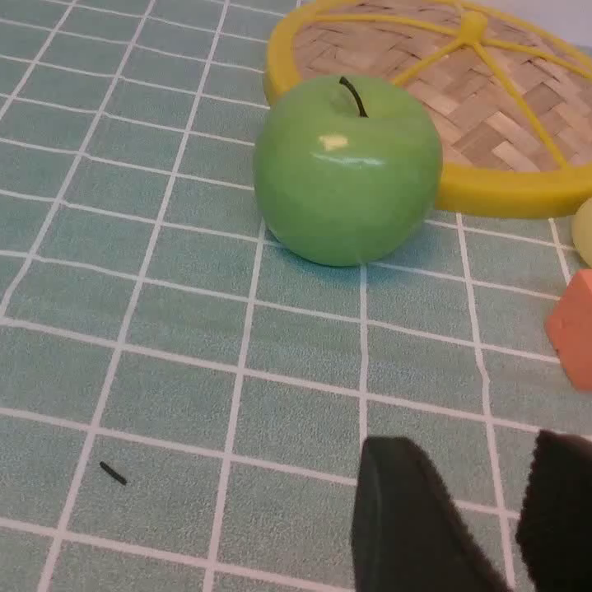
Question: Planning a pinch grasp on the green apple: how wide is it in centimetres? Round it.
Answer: 8

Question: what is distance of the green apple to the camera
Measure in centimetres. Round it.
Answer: 29

